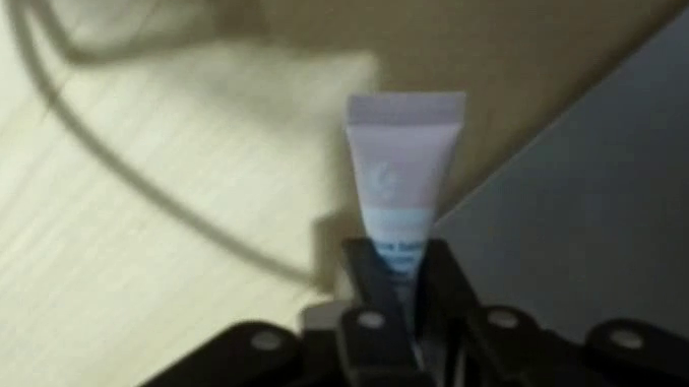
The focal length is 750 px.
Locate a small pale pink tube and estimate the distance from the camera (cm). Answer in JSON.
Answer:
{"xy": [405, 156], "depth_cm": 15.2}

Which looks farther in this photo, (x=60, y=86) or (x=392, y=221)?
(x=60, y=86)

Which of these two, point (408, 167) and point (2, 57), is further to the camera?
point (2, 57)

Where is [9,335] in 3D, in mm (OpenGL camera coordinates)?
(-120, -51, -255)

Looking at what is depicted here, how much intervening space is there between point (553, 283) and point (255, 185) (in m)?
0.10

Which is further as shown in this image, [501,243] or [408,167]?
[501,243]

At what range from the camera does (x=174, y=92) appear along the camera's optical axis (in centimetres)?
21.1

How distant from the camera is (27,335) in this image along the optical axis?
0.837 feet

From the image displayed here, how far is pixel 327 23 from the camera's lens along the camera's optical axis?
0.20 m

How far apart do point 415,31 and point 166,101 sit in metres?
0.07

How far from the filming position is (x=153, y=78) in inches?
8.19

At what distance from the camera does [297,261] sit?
0.24 m

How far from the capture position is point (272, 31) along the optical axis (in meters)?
0.20

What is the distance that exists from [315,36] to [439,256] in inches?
3.01

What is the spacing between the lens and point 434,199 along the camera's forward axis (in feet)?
0.51

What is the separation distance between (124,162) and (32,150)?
0.092 feet

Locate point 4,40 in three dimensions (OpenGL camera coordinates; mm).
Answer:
(-94, 42, -198)

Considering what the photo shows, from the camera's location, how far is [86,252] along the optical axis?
238 millimetres
